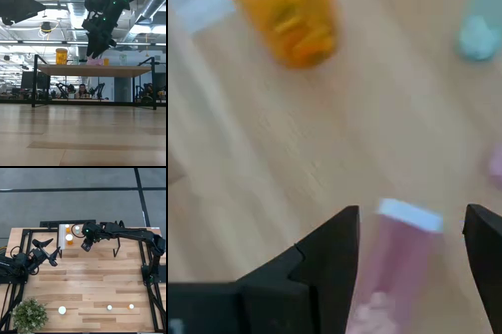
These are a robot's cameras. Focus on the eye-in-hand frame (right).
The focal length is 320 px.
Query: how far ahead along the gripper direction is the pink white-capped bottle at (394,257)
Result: ~133 mm.
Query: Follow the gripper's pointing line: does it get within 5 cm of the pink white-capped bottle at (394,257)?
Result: No.
